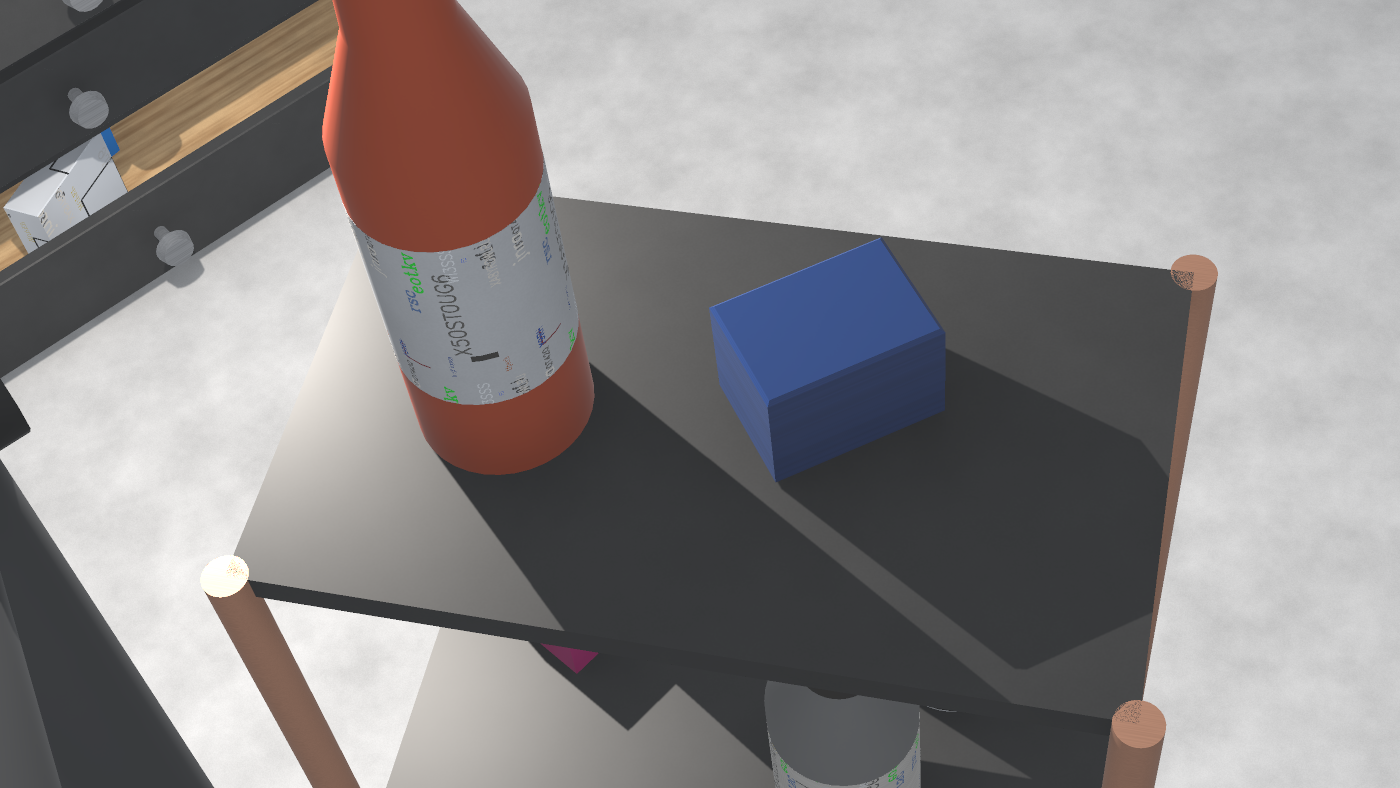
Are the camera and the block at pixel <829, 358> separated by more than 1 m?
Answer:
No
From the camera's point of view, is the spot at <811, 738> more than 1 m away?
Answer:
No
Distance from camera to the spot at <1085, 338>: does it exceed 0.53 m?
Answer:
Yes
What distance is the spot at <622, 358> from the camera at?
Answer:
I'd say 0.716 m.
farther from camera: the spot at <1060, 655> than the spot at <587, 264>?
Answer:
No
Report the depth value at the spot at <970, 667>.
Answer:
That's 0.636 m.
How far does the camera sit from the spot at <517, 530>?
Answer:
It's about 0.679 m away.
